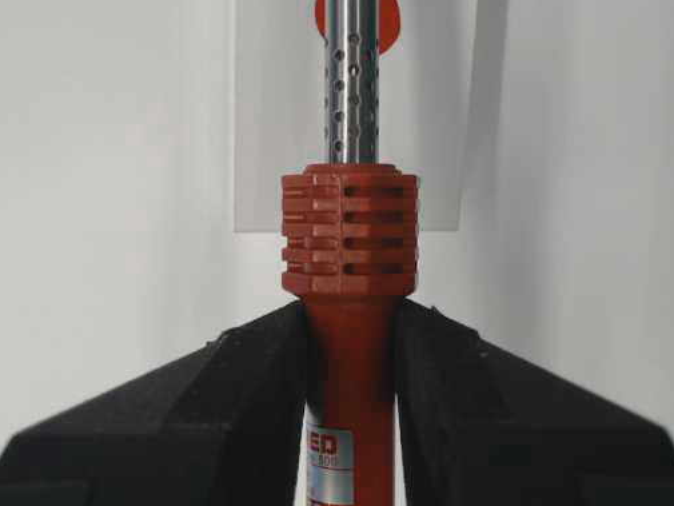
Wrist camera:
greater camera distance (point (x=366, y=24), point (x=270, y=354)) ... point (x=366, y=24)
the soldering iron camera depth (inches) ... 5.9
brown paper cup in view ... false
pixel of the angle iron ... angle iron not found
